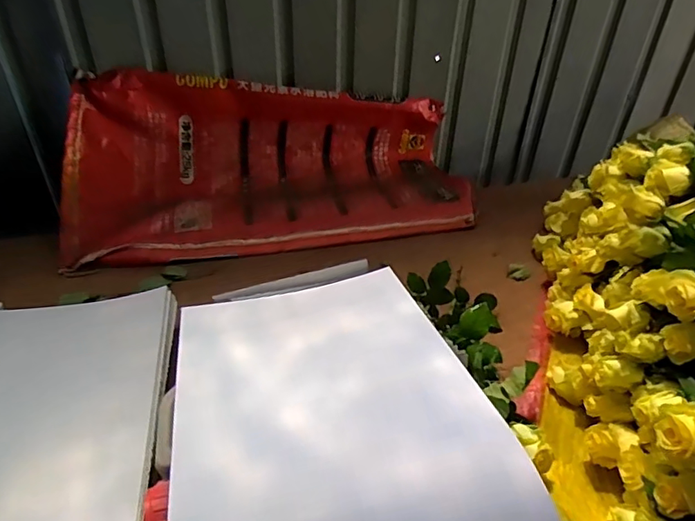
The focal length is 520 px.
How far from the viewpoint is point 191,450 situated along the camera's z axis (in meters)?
0.31

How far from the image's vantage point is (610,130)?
1264mm

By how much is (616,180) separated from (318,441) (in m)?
0.57

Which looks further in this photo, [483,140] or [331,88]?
[483,140]

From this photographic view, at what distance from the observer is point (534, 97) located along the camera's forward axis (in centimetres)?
115.8

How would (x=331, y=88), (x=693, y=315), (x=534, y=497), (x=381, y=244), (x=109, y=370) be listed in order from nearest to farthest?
(x=534, y=497) → (x=693, y=315) → (x=109, y=370) → (x=381, y=244) → (x=331, y=88)

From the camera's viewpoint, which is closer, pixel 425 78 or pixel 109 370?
pixel 109 370

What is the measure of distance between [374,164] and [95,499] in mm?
804

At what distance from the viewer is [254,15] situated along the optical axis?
91.5 centimetres

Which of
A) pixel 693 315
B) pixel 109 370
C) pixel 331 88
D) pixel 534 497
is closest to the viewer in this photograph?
pixel 534 497

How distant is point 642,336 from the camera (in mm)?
511

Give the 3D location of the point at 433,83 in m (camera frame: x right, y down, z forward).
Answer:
(0.174, -0.358, 1.057)

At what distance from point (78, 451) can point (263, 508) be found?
29.5 centimetres

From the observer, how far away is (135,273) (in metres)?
0.77

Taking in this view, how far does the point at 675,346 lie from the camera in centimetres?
48.5

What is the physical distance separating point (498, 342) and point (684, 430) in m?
0.30

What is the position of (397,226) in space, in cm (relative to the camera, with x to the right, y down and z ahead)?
(8.4, -5.8, 88.4)

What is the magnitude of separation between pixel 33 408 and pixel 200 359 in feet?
0.77

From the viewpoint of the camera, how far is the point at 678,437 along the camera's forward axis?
1.348ft

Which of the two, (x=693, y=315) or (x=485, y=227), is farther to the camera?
(x=485, y=227)

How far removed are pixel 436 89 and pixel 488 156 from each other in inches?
8.74

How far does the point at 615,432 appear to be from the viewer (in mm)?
519

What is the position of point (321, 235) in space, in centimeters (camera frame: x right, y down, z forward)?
(-4.2, -4.2, 86.6)
